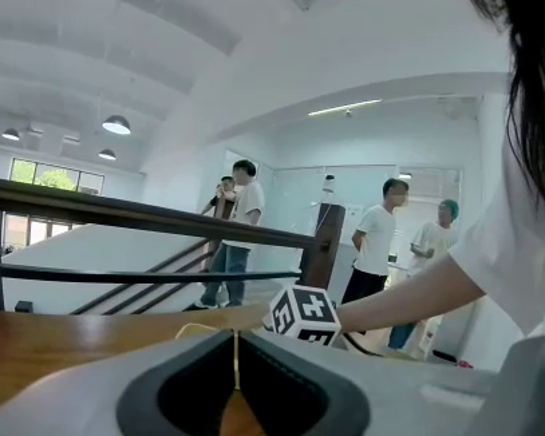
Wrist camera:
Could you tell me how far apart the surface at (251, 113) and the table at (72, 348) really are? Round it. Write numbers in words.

two hundred thirty-eight centimetres

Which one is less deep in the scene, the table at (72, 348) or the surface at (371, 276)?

the table at (72, 348)

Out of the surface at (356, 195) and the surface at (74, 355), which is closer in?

the surface at (74, 355)

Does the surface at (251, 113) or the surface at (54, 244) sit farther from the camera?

the surface at (251, 113)

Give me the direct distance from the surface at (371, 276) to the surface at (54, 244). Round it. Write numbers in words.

two hundred ninety-three centimetres

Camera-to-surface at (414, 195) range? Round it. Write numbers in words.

two hundred seventy-four centimetres

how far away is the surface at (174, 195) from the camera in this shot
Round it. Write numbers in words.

three hundred forty-four centimetres

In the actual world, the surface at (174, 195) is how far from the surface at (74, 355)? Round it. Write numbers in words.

three hundred sixty-two centimetres

